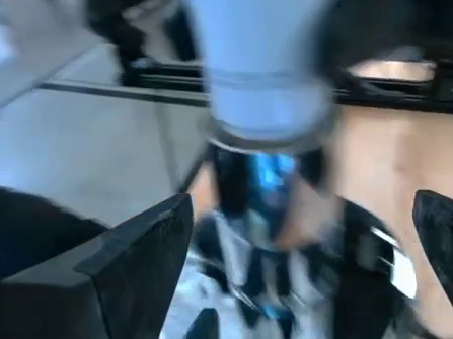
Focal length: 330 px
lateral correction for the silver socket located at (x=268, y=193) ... left: 1.2 cm
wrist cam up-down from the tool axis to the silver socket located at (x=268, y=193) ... up: 1.3 cm
